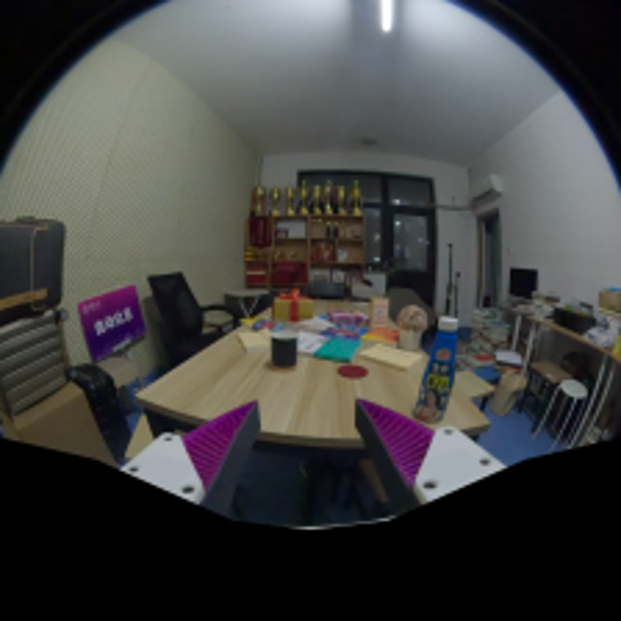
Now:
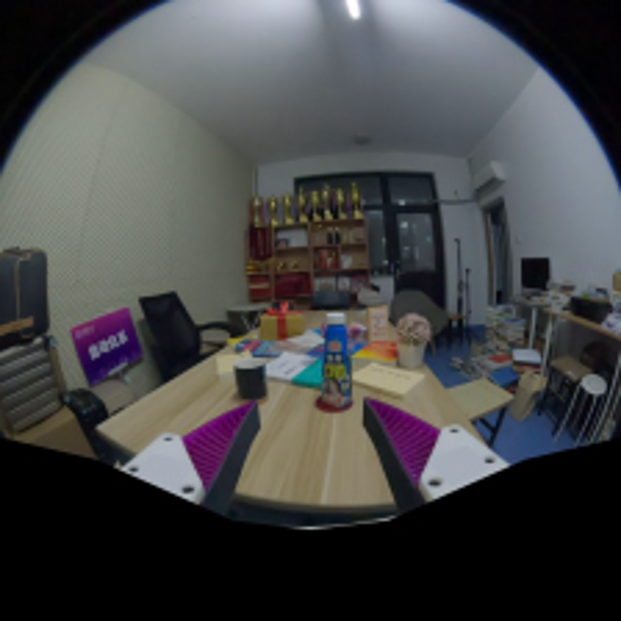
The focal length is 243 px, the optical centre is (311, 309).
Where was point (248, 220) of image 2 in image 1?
[249, 208]
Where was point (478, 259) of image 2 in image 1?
[468, 264]
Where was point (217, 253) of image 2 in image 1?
[219, 238]
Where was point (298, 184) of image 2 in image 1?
[300, 177]
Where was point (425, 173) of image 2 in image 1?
[425, 178]
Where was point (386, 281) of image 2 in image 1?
[379, 277]
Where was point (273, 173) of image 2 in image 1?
[277, 164]
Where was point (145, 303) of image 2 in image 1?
[153, 281]
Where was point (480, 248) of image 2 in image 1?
[472, 253]
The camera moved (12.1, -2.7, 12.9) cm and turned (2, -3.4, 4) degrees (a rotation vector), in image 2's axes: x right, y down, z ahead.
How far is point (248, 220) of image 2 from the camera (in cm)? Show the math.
Match in image 1: (249, 208)
Lens distortion: too large to triangulate
Depth: about 361.8 cm
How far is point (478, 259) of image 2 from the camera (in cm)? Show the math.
Match in image 1: (468, 264)
Lens distortion: too large to triangulate
Depth: about 331.8 cm
